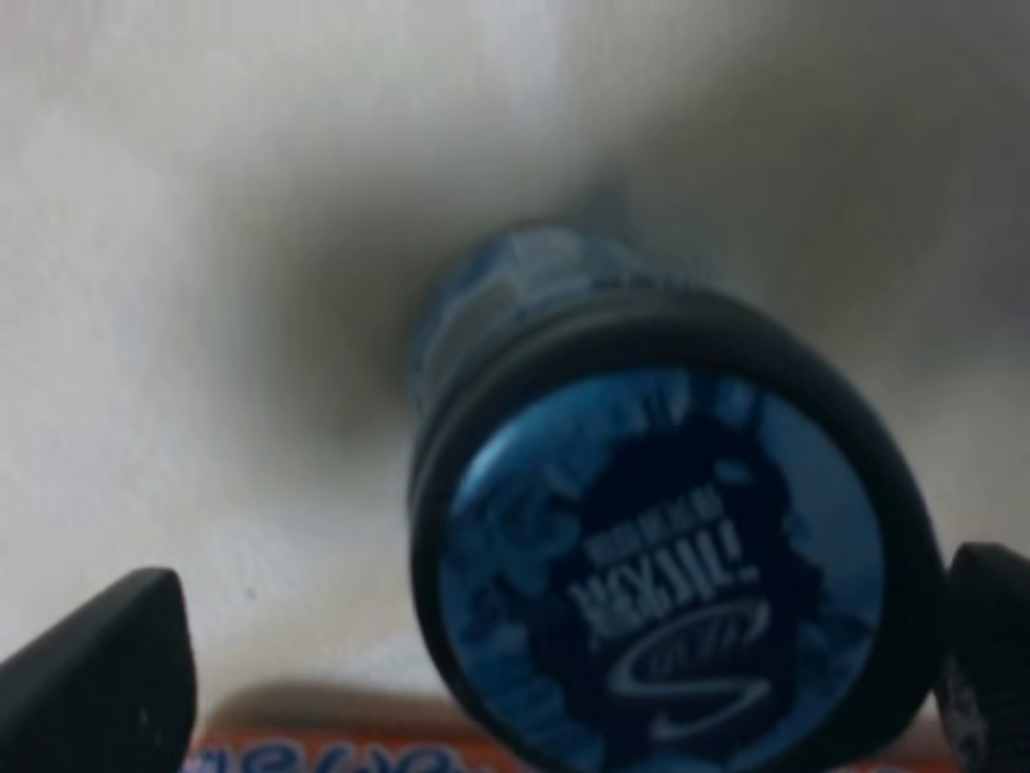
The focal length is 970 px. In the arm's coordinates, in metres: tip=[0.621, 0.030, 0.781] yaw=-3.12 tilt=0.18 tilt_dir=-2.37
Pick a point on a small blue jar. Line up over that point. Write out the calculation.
Small blue jar: pixel (668, 564)
Spot straight below the gripper: (504, 488)
Gap right in the picture ≈ 0.006 m
Gap up in the picture ≈ 0.025 m (measured parallel to the ground, though from here the point appears below the landing spot)
Picture right, in the arm's axes = (cos(yaw), sin(yaw)) = (cos(-3.12), sin(-3.12)) = (-1.000, -0.022)
Picture up, in the arm's axes = (-sin(yaw), cos(yaw)) = (0.022, -1.000)
Move = gap right · picture right + gap up · picture up = 0.006 · (-1.000, -0.022) + 0.025 · (0.022, -1.000) = (-0.005, -0.025) m
Target = tip + move = (0.621, 0.030) + (-0.005, -0.025) = (0.616, 0.005) m
Distance to move = √((-0.005)² + (-0.025)²) = 0.025 m
Lined up before moving (within 0.02 m)? 0.025 ≥ 0.02, so no
